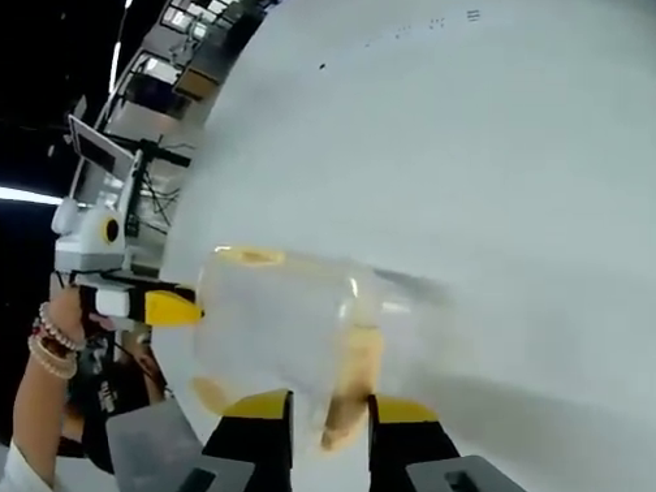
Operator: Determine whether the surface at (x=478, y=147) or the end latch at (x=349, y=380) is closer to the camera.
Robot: the end latch at (x=349, y=380)
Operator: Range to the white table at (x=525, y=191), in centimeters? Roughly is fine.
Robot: 13 centimeters
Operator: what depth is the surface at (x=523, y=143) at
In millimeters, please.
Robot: 139 millimeters
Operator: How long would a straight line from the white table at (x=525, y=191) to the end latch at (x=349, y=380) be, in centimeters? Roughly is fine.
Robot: 15 centimeters
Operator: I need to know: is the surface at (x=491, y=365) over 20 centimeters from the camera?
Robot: nope
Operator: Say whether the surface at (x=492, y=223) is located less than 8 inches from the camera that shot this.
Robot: yep
